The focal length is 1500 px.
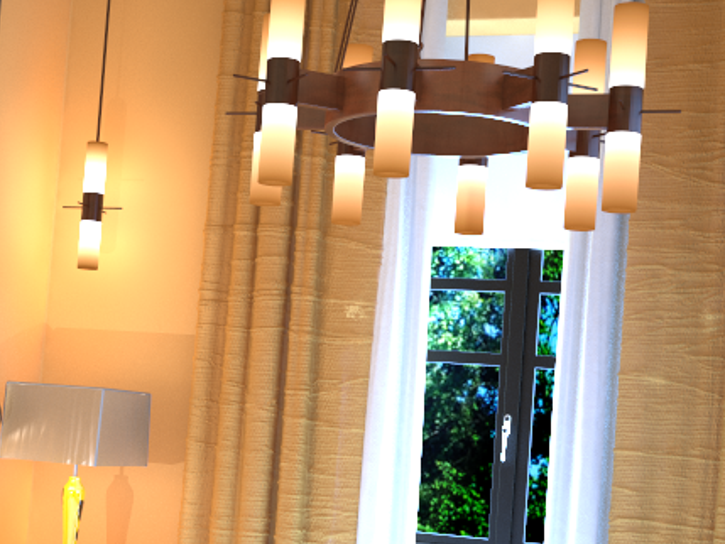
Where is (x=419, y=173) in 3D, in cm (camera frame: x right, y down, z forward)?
(22, -39, 596)

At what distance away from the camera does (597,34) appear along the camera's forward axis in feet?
19.2

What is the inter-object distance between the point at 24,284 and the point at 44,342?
31 cm

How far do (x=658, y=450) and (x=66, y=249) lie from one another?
103 inches

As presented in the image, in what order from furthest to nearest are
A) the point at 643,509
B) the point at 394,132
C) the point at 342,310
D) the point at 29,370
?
the point at 29,370 > the point at 342,310 > the point at 643,509 > the point at 394,132

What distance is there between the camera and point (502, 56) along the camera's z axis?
20.6 ft

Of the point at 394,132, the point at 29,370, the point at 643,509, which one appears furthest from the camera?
the point at 29,370

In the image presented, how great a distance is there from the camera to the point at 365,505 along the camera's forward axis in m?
5.78

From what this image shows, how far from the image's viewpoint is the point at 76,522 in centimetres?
576

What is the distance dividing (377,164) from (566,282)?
231cm

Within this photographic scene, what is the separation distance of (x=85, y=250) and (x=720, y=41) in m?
2.59

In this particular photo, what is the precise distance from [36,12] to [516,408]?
2577 millimetres

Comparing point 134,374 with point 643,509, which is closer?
point 643,509

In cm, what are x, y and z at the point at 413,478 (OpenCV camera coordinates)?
(19, 80, 584)

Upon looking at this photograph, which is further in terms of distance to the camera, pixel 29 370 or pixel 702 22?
pixel 29 370

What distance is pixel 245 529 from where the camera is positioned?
583cm

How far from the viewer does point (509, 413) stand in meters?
6.09

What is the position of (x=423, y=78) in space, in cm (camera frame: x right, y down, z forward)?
(15, -48, 380)

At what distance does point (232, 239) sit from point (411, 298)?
2.54 feet

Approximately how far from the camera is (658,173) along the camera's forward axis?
567cm

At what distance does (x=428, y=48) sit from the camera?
601 cm

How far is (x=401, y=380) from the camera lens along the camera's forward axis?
19.3 ft

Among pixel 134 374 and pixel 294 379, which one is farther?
pixel 134 374
